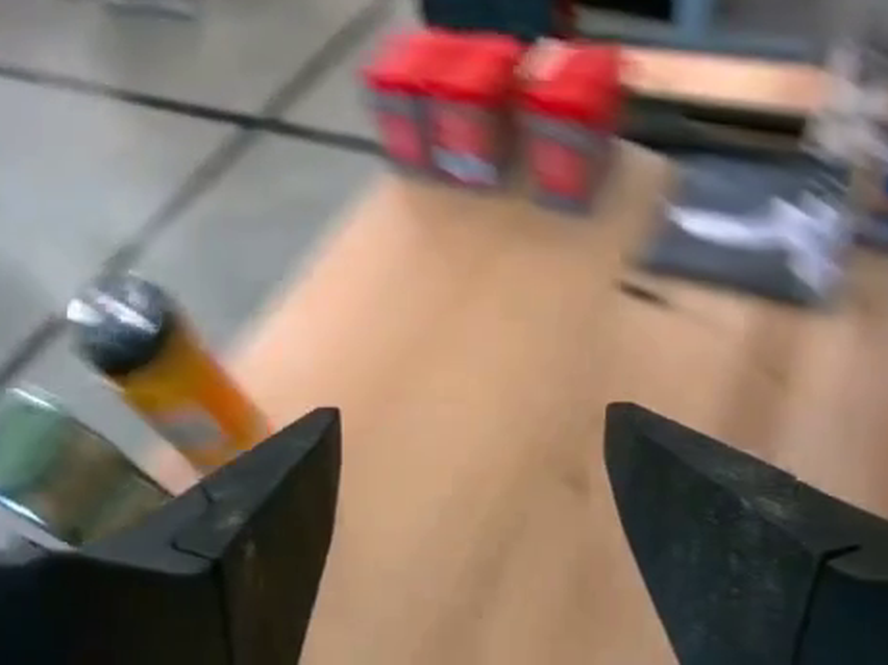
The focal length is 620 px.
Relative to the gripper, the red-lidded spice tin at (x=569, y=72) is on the right.
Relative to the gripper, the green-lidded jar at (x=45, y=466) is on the left.
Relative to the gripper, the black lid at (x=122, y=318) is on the left.
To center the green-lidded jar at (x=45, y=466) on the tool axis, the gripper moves 153 millimeters left and 79 millimeters down.
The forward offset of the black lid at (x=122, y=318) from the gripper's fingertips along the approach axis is 153 millimeters.
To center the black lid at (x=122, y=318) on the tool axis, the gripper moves 134 millimeters left and 33 millimeters down.
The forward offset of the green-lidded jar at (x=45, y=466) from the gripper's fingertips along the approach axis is 111 millimeters.
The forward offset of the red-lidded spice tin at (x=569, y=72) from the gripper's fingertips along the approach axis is 296 millimeters.
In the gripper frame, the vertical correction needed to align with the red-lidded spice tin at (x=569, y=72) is 70 millimeters up.
